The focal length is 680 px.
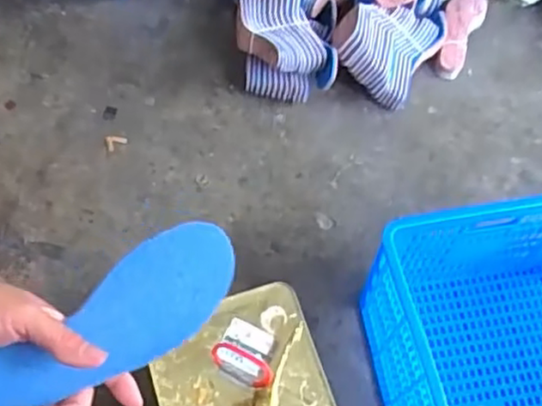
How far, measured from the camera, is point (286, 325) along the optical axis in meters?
0.998

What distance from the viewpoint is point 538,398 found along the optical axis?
4.324ft

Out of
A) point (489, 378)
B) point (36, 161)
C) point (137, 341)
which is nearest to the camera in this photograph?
point (137, 341)

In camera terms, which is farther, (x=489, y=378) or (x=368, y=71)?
(x=368, y=71)

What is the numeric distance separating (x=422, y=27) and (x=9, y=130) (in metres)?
0.988

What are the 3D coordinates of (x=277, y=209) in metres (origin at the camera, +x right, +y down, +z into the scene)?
(0.012, 0.016, 1.497)

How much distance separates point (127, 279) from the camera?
455 millimetres

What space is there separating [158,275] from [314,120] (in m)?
1.185

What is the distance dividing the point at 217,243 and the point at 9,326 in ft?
0.511

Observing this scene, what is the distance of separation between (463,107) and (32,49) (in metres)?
1.057

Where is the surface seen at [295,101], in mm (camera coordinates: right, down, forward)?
(54, -230, 1594)

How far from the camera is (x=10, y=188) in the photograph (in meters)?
1.526

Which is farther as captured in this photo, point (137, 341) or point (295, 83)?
point (295, 83)

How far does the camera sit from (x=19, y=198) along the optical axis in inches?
59.27

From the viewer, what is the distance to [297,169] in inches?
60.96

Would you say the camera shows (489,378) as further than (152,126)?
No

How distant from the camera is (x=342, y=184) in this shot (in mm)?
1549

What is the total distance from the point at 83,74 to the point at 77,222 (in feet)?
1.349

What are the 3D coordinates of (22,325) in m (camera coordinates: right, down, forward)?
(-0.155, 0.077, 0.411)

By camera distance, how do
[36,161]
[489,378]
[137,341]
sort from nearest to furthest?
[137,341], [489,378], [36,161]

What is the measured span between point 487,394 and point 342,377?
278mm

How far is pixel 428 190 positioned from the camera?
1565 millimetres

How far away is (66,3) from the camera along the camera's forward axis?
1.734 m
